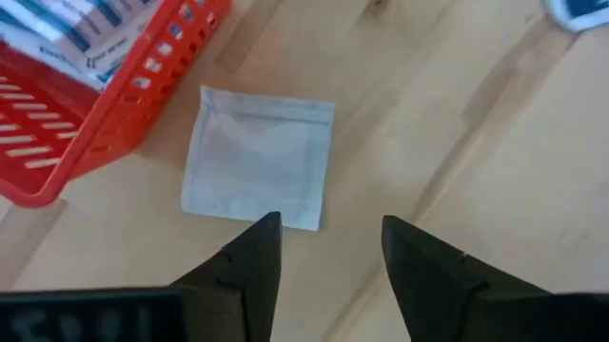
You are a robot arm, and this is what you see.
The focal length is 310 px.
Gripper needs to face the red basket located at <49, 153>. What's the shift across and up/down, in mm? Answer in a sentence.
Shift it 107mm to the left and 23mm up.
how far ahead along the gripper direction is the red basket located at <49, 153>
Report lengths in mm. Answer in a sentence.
That'd be 13mm.
